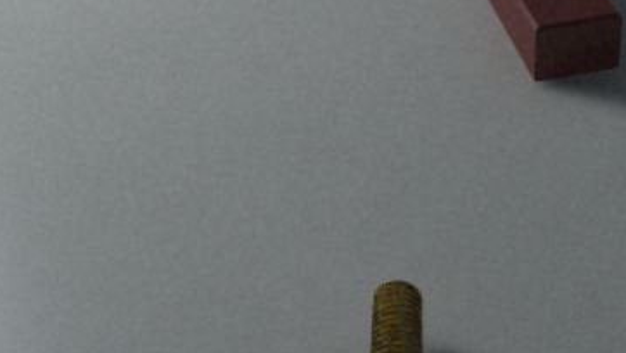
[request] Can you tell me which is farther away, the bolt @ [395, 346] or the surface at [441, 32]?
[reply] The surface at [441, 32]
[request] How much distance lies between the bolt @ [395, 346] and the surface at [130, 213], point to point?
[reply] 10.7 cm
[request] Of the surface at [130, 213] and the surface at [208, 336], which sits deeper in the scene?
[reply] The surface at [130, 213]
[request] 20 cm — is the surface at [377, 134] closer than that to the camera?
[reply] No
